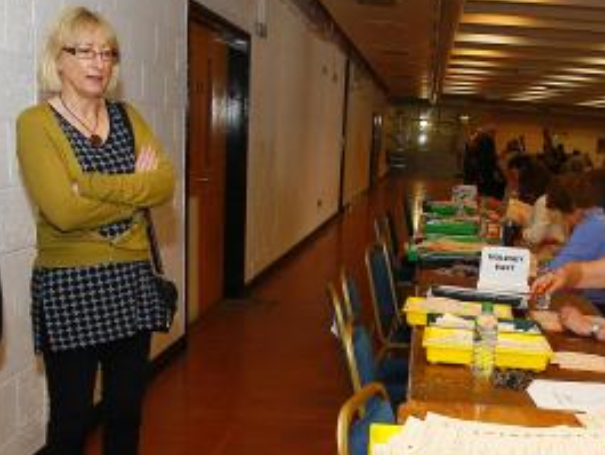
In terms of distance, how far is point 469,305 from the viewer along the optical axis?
125 inches

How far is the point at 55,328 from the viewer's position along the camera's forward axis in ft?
8.45

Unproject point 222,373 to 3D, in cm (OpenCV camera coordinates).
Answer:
(-45, 83, 496)

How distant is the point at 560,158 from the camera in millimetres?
11745

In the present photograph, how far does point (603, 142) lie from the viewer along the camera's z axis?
27905 millimetres

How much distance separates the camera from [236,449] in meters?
3.83

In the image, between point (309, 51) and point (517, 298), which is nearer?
point (517, 298)

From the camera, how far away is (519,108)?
27.9 metres

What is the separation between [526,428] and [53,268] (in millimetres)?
1458

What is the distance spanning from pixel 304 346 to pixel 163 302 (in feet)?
9.79

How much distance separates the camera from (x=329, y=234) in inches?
468

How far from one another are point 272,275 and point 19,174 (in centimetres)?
506

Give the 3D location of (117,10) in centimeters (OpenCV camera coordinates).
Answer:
(-80, -94, 407)

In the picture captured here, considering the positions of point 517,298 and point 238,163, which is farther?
point 238,163

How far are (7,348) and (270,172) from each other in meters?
4.84

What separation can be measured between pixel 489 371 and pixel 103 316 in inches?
44.7

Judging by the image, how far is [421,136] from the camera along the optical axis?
98.1 feet

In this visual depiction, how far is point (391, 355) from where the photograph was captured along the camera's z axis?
3.94 m

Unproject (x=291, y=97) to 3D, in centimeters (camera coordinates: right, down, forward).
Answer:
(-9, -124, 869)

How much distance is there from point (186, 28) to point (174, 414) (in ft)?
7.14

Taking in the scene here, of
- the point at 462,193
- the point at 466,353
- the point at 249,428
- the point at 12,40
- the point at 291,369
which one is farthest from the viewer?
the point at 462,193

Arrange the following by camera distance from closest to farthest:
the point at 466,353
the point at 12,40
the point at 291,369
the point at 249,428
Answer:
the point at 466,353 < the point at 12,40 < the point at 249,428 < the point at 291,369

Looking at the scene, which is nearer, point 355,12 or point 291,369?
point 291,369
